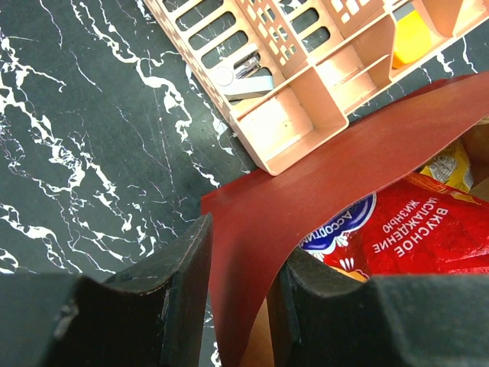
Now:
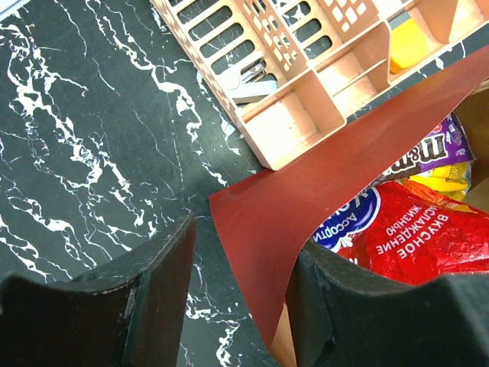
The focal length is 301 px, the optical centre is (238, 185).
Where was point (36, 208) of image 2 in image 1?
[13, 214]
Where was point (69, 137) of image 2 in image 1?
[47, 137]
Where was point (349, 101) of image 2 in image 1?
[348, 97]
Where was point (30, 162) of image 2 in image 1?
[4, 165]
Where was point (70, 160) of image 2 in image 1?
[49, 162]
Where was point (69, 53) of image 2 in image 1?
[43, 44]
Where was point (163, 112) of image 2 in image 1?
[150, 109]
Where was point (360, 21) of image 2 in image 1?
[362, 13]
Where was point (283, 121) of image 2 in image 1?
[278, 119]
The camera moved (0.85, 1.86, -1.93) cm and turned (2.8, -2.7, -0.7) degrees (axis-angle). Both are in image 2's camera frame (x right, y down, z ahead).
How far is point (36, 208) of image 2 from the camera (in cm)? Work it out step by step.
Match in image 1: (13, 214)
Lens distortion: small
Corrected for the turn = (13, 214) rotated by (-2.8, 2.7, 0.7) degrees = (33, 225)
Parallax in y = 225 - 208 = 17 px
Pixels from centre = 225 - 185 = 40 px
Depth = (focal length × move down - pixels from centre × move ahead) / parallax = (301 × 1.86 - 40 × (-1.93)) / 17 = (559.86 - (-77.2)) / 17 = 637.06 / 17 = 37.5 cm
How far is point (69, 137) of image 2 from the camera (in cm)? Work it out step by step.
Match in image 1: (47, 137)
Lens distortion: small
Corrected for the turn = (47, 137) rotated by (-2.8, 2.7, 0.7) degrees = (68, 151)
Parallax in y = 151 - 137 = 14 px
Pixels from centre = 151 - 185 = -34 px
Depth = (focal length × move down - pixels from centre × move ahead) / parallax = (301 × 1.86 - (-34) × (-1.93)) / 14 = (559.86 - 65.62) / 14 = 494.24 / 14 = 35.3 cm
